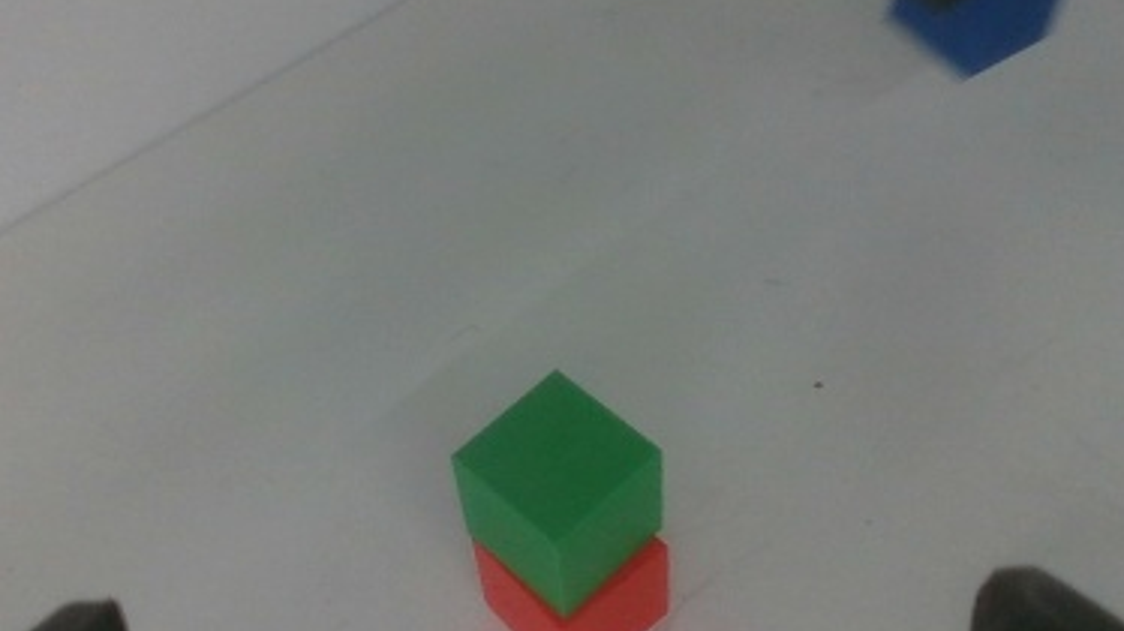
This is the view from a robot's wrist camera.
How far back from the lens is the green cube at (560, 470)?
Answer:
45.0 centimetres
To pick up the green cube at (560, 470), how wide is it across?
Answer:
6.9 centimetres
